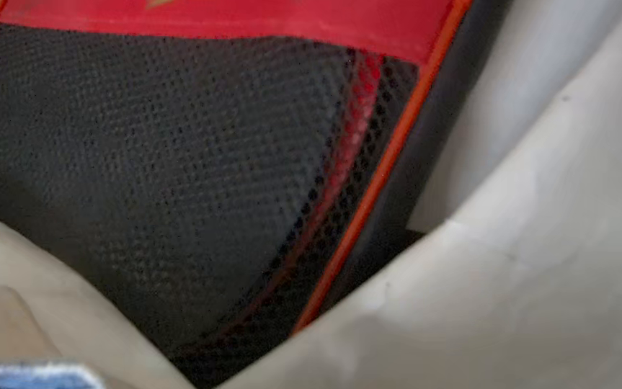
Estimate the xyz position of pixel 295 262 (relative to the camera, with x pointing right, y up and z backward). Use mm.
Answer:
(-5, -15, -123)

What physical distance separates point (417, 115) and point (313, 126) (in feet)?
0.079

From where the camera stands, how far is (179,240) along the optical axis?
0.130 metres

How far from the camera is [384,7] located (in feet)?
0.381

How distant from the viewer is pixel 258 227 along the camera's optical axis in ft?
0.407

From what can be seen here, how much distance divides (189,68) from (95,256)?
0.194 ft

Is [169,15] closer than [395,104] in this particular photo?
No

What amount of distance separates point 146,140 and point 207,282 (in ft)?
0.142

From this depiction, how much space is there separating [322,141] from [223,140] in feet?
0.092

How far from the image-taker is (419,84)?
115 mm

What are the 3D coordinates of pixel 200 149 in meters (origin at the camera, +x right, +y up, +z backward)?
(-0.031, 0.012, -0.131)

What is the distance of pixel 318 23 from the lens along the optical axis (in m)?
0.120

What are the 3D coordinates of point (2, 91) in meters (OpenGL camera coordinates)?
(-0.113, 0.035, -0.161)

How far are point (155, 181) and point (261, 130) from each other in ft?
0.116

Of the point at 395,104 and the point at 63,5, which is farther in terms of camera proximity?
the point at 63,5

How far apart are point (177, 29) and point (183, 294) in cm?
7.2

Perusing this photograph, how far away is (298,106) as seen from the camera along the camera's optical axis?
122mm

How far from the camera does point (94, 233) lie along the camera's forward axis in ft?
0.458

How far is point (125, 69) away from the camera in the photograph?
144 millimetres

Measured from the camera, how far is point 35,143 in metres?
0.152

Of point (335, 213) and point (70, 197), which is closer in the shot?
point (335, 213)
